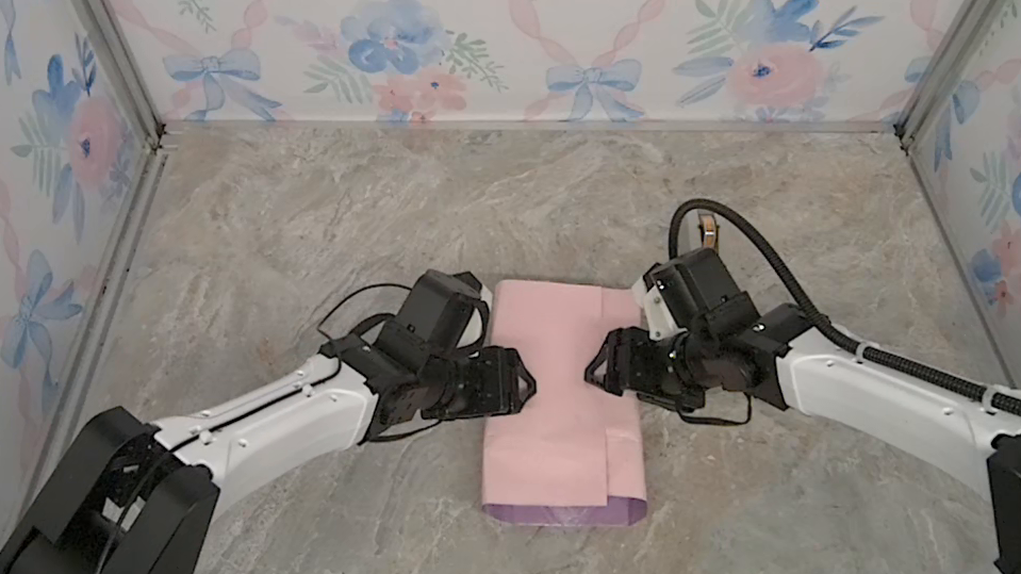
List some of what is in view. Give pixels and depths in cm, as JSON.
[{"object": "purple wrapping paper sheet", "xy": [574, 453], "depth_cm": 83.7}, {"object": "black corrugated cable conduit", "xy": [856, 343], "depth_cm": 59.1}]
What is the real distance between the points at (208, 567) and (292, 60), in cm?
69.6
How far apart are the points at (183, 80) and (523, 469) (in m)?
0.786
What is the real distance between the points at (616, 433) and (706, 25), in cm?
62.0
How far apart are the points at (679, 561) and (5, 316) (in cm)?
79.7
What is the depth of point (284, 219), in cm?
112.9
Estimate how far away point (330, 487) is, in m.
0.886
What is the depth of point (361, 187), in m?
1.168
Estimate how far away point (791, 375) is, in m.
0.621
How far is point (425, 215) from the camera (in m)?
1.143
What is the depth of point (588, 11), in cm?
112.6
